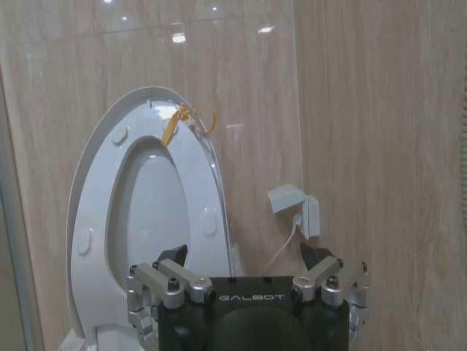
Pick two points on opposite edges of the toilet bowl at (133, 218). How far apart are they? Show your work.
True size: about 38.4 cm
Edges: (67, 223), (225, 213)
Size in pixels = sqrt((225 - 67)^2 + (223 - 213)^2) = 158 px
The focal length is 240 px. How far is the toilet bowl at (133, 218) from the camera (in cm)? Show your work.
Depth = focal length * true size / size in pixels = 240 * 38.4 / 158 = 58.3 cm
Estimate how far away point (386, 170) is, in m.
0.46
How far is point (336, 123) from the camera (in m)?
0.65
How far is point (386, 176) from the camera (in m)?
0.46
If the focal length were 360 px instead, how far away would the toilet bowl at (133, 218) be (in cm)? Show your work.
Depth = focal length * true size / size in pixels = 360 * 38.4 / 158 = 87.5 cm
